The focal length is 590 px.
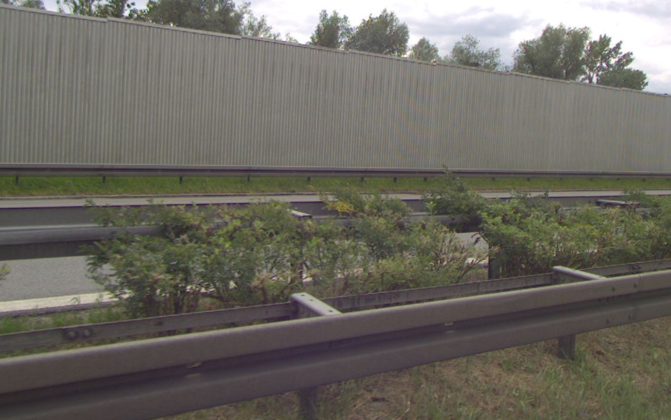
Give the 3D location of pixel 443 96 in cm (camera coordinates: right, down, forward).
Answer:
(416, -420, 2257)

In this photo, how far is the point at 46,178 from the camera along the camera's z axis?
45.5 feet

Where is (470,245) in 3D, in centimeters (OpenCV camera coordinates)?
(90, 22, 399)

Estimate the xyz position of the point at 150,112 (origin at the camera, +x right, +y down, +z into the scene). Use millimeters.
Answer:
(-5356, -2680, 16506)

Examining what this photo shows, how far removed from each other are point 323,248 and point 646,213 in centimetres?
373

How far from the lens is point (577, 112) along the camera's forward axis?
89.3 ft

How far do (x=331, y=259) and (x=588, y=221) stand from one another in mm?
2697

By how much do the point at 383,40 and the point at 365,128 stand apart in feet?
131

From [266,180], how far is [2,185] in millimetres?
6707

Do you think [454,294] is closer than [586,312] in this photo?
Yes

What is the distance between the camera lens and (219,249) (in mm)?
3355

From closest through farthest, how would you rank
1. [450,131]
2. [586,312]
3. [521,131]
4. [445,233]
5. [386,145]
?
[586,312] < [445,233] < [386,145] < [450,131] < [521,131]

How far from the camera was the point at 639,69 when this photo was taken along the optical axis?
67669 mm

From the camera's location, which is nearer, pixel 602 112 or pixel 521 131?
pixel 521 131

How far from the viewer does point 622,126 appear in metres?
29.2

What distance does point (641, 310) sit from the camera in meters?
3.82

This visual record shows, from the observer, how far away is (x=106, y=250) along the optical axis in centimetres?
291

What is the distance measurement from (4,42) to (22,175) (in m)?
3.46

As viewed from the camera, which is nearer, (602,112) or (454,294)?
(454,294)

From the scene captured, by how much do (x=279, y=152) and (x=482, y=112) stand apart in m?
9.35

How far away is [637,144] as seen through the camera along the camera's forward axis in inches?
1187

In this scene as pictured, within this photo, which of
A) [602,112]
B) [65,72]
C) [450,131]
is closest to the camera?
[65,72]

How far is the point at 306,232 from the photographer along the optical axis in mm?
3599
